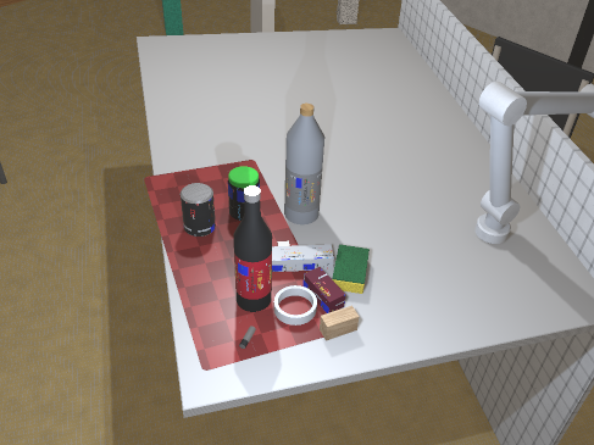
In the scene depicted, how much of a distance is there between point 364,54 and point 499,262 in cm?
109.1

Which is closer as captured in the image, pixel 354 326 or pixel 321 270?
pixel 354 326

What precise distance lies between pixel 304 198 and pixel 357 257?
0.20 meters

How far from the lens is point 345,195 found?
166.5 centimetres

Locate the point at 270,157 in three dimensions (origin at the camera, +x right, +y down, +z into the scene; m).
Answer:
(-0.074, -0.181, 1.778)

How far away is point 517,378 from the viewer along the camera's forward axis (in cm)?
188.4

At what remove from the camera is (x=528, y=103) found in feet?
4.17

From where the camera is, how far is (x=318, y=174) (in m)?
1.49

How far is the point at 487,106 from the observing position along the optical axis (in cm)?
125.7

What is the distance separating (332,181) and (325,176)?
2.8cm

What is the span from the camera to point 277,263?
1.43 metres

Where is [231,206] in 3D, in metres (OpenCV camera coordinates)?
(-0.159, -0.038, 1.555)

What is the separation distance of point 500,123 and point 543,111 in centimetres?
12.7

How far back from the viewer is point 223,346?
4.222 ft

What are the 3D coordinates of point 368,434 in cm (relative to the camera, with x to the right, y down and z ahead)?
(23.9, 71.1, 207.9)

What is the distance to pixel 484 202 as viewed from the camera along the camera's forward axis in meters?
1.51

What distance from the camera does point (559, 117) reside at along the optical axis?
2.45 meters

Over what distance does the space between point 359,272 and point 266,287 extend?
0.713 feet

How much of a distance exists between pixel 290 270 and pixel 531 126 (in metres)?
0.77
